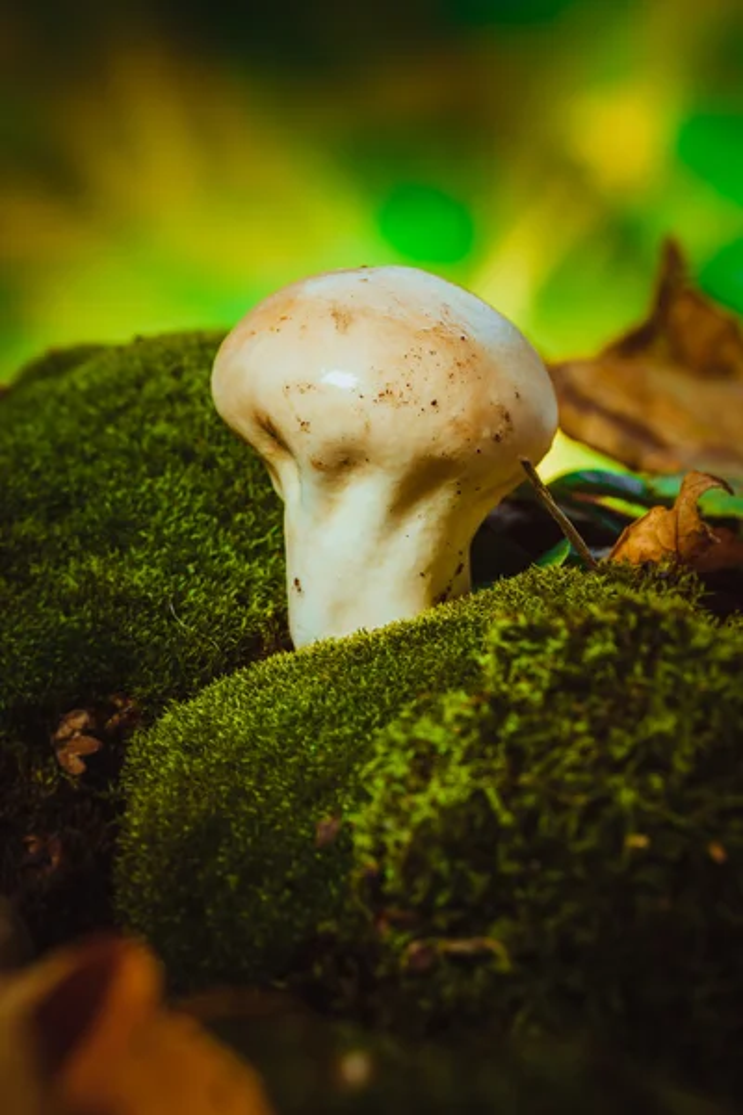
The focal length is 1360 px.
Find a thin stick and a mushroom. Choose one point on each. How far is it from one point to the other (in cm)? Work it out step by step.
Thin stick: pixel (558, 513), depth ≈ 18.2 cm
Mushroom: pixel (383, 433), depth ≈ 17.6 cm
Offset across the image ≈ 2.5 cm
Depth offset = 18.2 - 17.6 = 0.6 cm
Distance = √(offset across the image² + depth offset²) = √(2.5² + 0.6²) = 2.6 cm
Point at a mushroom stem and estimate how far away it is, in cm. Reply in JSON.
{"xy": [370, 565], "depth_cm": 18.5}
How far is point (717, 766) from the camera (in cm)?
13.2
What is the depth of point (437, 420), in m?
0.175
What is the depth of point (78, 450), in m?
0.218
